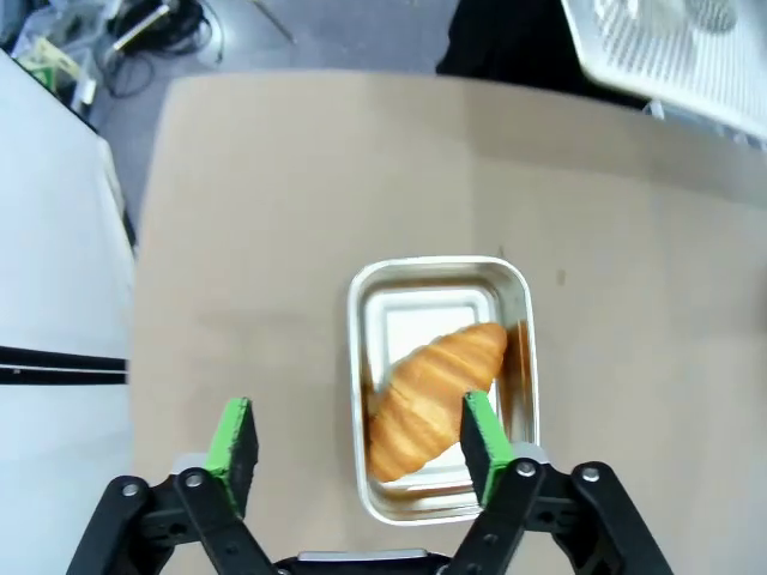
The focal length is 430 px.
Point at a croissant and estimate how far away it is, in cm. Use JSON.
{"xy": [416, 419], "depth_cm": 29.0}
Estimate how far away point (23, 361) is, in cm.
43.6
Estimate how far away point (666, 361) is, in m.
0.35
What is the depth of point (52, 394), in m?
0.66
